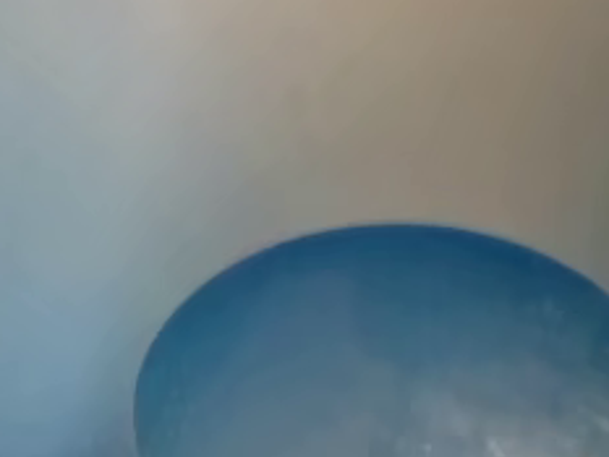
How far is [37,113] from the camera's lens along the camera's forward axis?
78 millimetres

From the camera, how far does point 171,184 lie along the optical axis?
0.253 feet

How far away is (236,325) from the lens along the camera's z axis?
0.258 ft

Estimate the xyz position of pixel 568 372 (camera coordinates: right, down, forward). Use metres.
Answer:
(0.025, 0.013, 0.076)

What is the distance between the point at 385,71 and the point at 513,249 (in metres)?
0.019

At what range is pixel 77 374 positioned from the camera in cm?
8.2

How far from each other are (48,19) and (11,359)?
3.1 cm

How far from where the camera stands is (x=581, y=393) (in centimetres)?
7.6

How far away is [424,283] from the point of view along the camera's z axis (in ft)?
0.250

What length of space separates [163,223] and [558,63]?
1.45 inches

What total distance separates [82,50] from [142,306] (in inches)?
0.89

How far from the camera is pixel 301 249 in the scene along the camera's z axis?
77mm

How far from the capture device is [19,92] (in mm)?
78

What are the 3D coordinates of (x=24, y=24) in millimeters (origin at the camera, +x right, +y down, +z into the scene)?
(-23, -17, 77)

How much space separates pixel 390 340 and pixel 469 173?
1.7 cm

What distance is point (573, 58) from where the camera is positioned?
0.072 metres

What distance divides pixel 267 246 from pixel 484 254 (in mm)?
19

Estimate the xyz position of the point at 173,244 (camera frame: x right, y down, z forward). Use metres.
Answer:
(-0.011, 0.002, 0.078)
